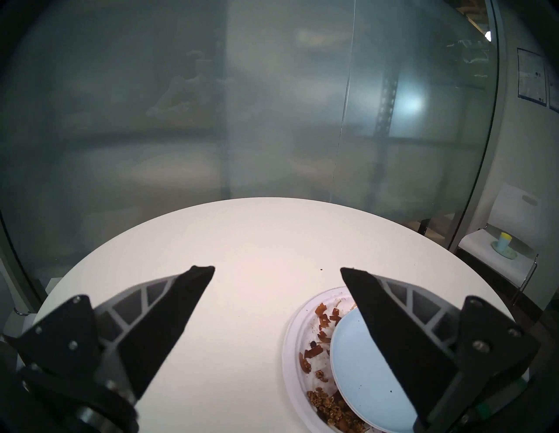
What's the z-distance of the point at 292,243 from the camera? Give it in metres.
0.510 metres
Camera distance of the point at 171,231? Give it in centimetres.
52.0 centimetres
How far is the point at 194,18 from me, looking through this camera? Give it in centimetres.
51.6 centimetres
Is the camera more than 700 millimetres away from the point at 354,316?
no
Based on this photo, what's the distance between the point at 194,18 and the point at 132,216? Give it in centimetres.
68.2 centimetres
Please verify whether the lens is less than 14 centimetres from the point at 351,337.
no
